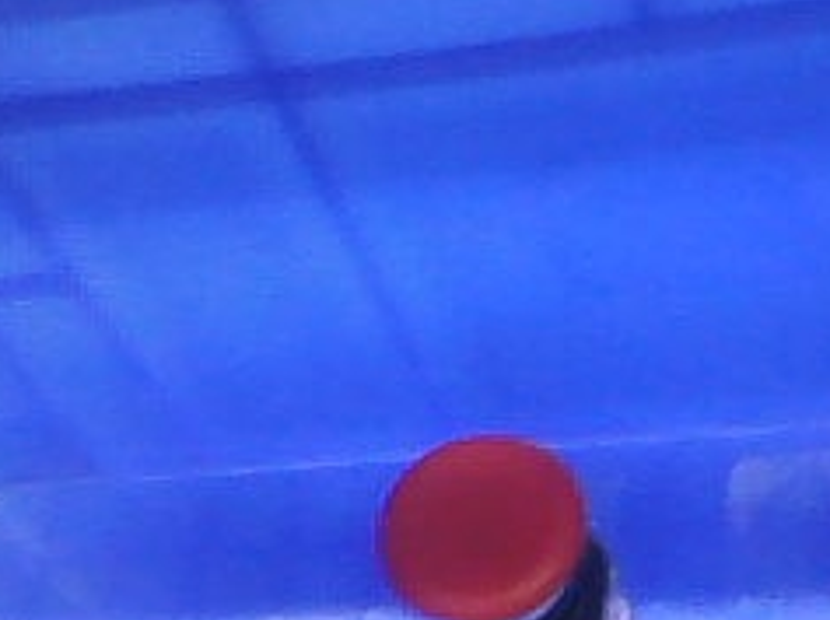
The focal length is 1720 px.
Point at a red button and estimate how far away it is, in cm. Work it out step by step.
Position in the image: (485, 527)
Endpoints: (398, 488), (573, 575)
Apparent span = √((573 − 398)² + (575 − 488)²) = 195 px
Actual span ≈ 3.7 cm
Depth = focal length × actual span / apparent span = 1720 × 3.7 / 195 = 32.6 cm
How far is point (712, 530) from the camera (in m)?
0.383
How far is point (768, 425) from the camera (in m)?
0.390
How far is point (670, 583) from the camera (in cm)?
37.8
